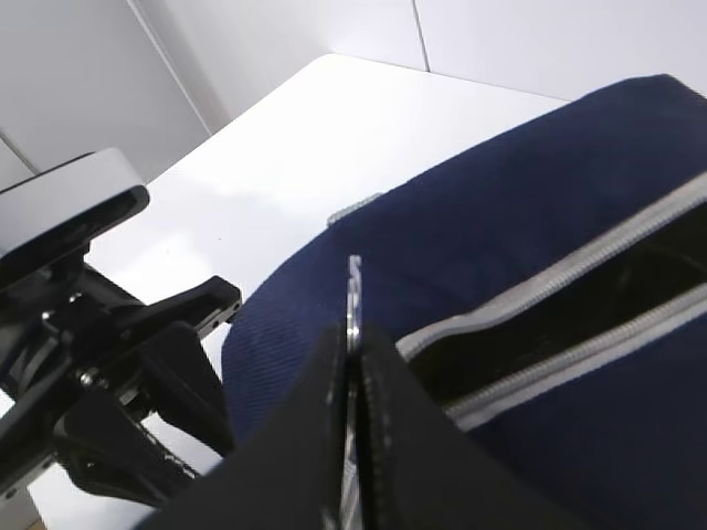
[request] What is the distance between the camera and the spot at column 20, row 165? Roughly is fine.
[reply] About 1.15 metres
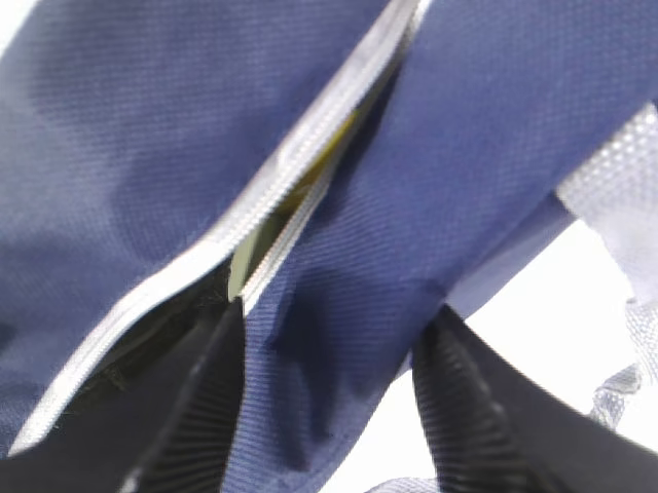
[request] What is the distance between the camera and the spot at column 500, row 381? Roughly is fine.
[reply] About 0.08 metres
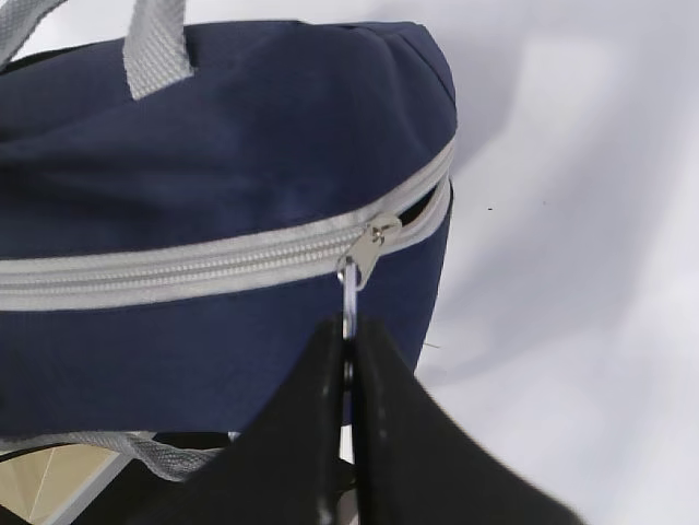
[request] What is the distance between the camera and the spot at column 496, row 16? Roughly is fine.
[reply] About 0.34 metres
